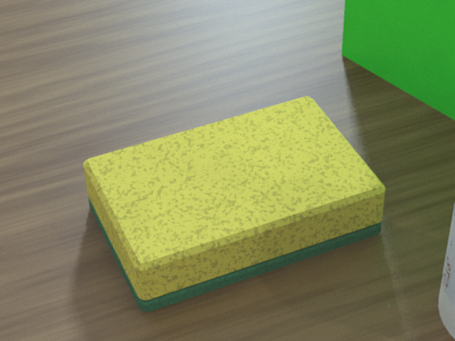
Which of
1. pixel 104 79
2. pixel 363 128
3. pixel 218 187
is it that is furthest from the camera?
pixel 104 79

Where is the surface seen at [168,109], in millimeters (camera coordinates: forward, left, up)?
(502, 29, 30)

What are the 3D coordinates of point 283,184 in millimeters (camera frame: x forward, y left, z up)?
(421, -23, -6)

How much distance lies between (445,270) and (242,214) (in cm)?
8.0

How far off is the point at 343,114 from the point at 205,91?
0.07 m

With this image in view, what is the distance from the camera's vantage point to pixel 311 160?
16.98 inches

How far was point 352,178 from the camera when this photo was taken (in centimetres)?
42.3

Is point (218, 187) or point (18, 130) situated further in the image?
point (18, 130)

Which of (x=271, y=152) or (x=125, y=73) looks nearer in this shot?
(x=271, y=152)

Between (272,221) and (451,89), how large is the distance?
0.426ft

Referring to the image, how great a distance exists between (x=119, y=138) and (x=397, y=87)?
0.454 ft

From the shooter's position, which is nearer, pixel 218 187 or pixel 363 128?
pixel 218 187

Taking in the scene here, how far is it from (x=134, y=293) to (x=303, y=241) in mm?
70

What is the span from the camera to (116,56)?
53.6 cm

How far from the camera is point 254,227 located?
1.322ft

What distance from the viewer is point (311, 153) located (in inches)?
17.11

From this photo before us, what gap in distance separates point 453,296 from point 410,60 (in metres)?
0.15

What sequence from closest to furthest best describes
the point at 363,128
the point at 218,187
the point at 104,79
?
the point at 218,187
the point at 363,128
the point at 104,79

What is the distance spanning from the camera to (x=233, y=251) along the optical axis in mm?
403

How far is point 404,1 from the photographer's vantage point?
481 mm

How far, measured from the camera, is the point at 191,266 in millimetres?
399

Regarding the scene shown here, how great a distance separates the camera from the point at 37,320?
40.5cm

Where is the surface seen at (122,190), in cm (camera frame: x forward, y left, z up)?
(42.0, 4.2, -0.8)
